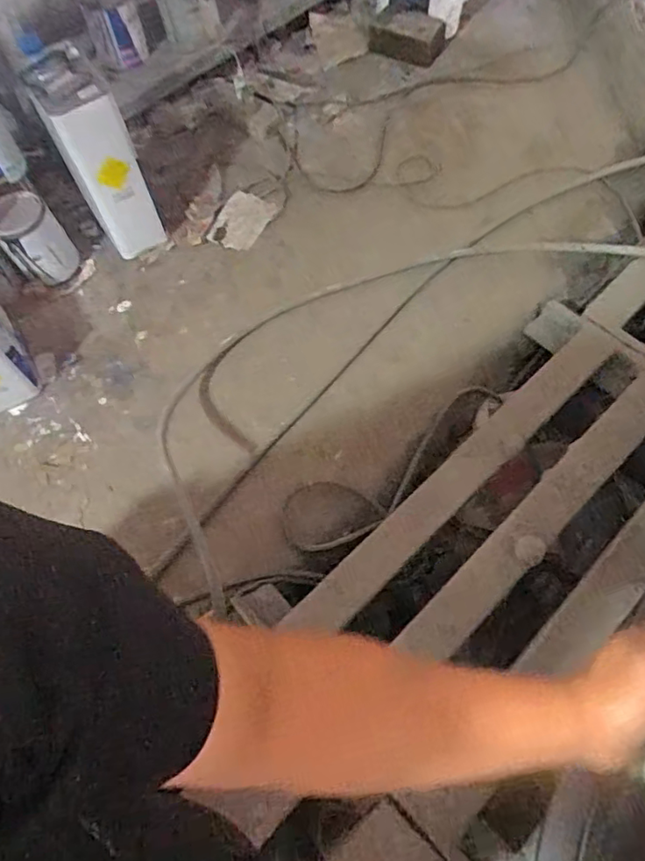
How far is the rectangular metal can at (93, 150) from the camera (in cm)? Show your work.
Endpoints: (47, 48), (156, 248)
True size ≈ 38.5 cm
Size in the image = √((156 - 47)² + (248 - 48)²) = 228 px
Focal length ≈ 570 px
Depth = focal length × true size / size in the image = 570 × 38.5 / 228 = 96.2 cm
